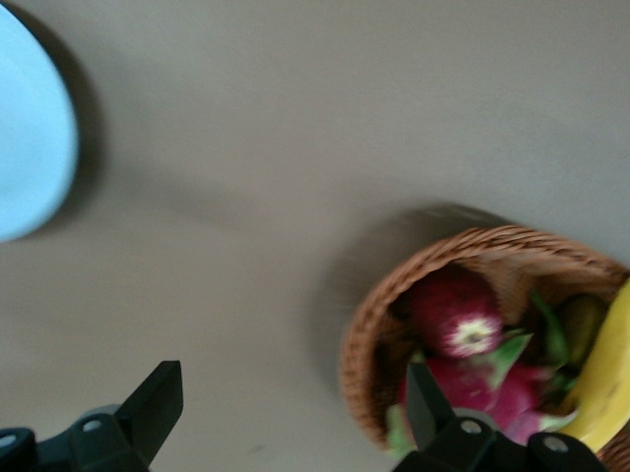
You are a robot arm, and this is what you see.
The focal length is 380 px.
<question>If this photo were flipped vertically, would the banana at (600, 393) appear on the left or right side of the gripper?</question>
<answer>Right.</answer>
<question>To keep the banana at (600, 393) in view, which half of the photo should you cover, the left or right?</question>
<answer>Left.</answer>
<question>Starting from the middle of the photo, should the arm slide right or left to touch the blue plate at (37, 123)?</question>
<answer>Left.</answer>
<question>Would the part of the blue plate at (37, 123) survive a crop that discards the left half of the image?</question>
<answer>No.</answer>
